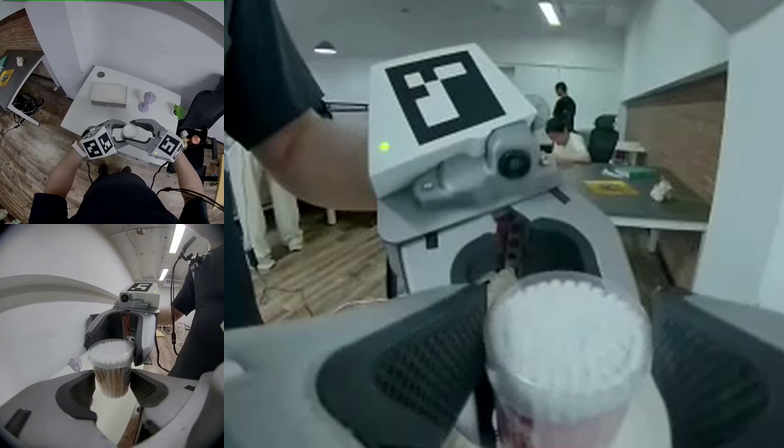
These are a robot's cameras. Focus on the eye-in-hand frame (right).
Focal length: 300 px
[request] Which is at less depth: the lid near column 567, row 338 or the point at column 346, row 240?
[reply] the lid near column 567, row 338
[request] Depth estimate for the point at column 641, row 91, please. Give it in cm.
[reply] about 286 cm
[request] Where along the depth axis is the point at column 732, row 158, counting from the camera? Give it in cm.
[reply] about 71 cm
[request] Work out how far the point at column 409, row 216 is from the camera's viewpoint. Give it in cm.
[reply] about 16 cm
[request] If I'm looking through this camera, how far away is the point at column 492, row 34? Give it in cm.
[reply] about 515 cm
[request] How distant is the point at column 346, row 240 from the lid near column 567, row 338? Give it in cm.
[reply] about 356 cm
[request] How far from the camera would you say the point at column 454, row 28 is? Give it in cm.
[reply] about 521 cm
[request] Where along the depth axis is the point at column 753, row 281, counting from the camera? Give it in cm.
[reply] about 58 cm
